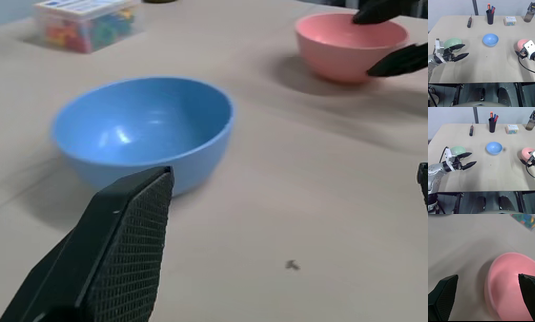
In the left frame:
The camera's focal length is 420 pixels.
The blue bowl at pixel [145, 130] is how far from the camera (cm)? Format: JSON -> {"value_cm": 38.1}
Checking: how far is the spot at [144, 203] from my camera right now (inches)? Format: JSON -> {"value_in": 3.3}
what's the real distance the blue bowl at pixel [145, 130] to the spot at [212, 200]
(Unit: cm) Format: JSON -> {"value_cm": 10.3}
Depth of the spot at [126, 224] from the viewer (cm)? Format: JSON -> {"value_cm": 7.4}
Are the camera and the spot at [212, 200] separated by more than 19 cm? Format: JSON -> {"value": true}
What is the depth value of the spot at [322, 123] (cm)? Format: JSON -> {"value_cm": 39.7}
